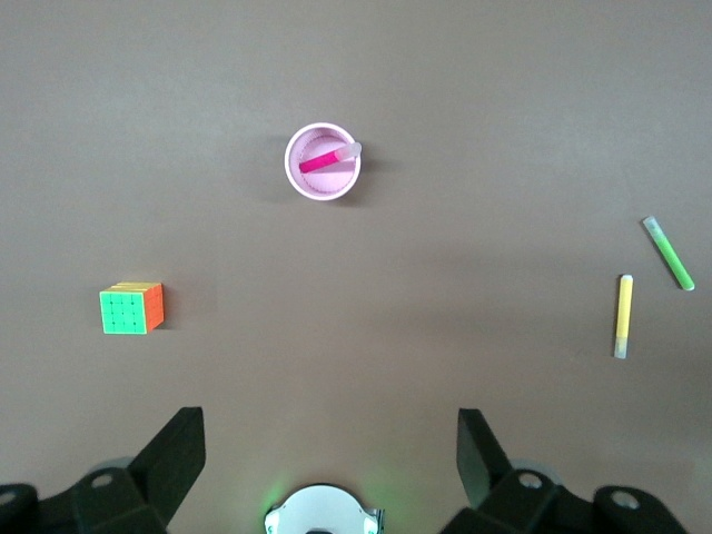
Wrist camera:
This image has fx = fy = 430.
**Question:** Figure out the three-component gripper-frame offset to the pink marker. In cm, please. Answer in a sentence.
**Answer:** Go 0.1 cm right, 17.5 cm up and 36.5 cm forward.

